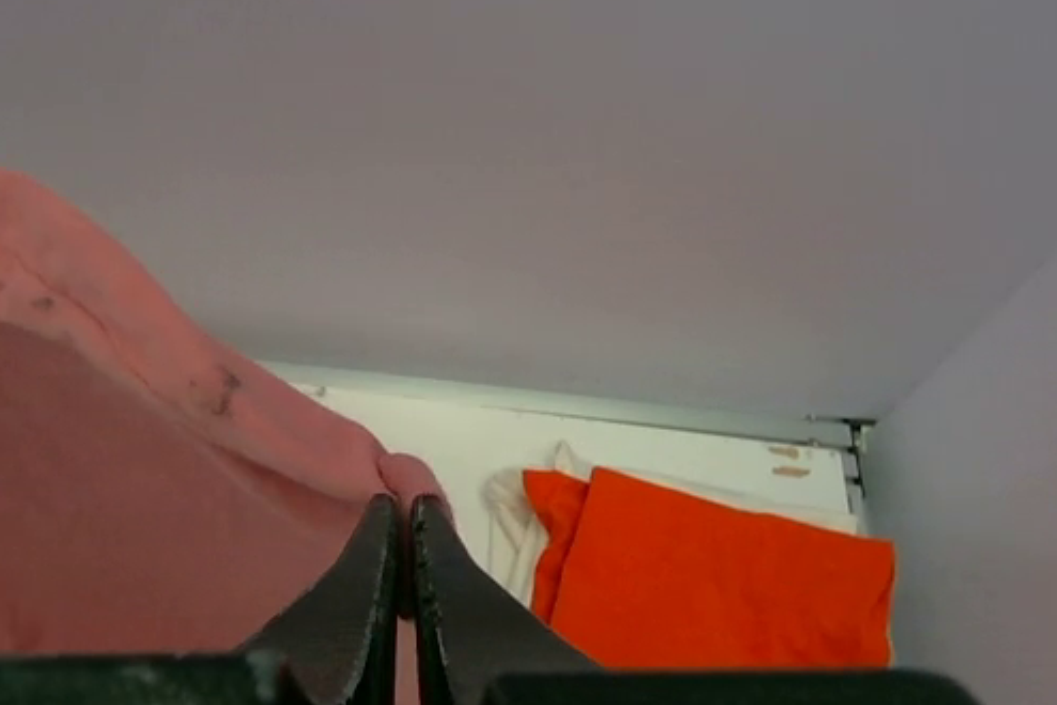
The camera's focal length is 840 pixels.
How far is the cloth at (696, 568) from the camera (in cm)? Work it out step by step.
Real span ~ 24.3 cm
Opposite edges: (537, 568), (893, 568)
Span in the image = 893 - 537 = 356 px
Depth = focal length * real span / span in the image = 840 * 24.3 / 356 = 57.3 cm
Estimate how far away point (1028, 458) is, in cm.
55.0
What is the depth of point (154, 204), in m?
0.596
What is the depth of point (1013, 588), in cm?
54.9
